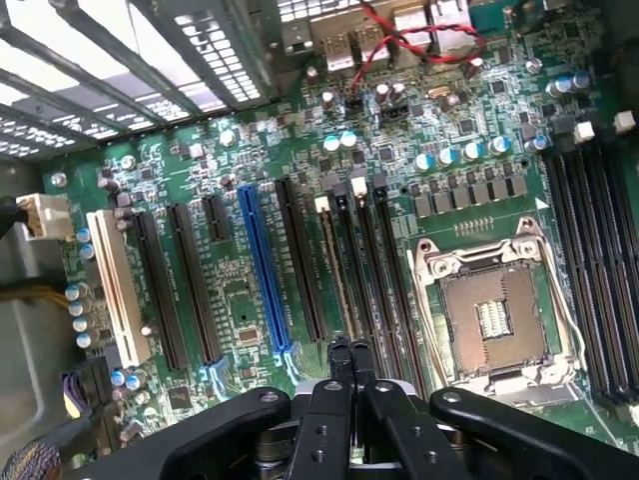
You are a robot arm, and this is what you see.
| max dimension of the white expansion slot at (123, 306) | 3 inches |
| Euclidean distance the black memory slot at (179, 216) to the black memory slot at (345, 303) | 4 inches |
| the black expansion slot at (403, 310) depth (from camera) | 8 inches |
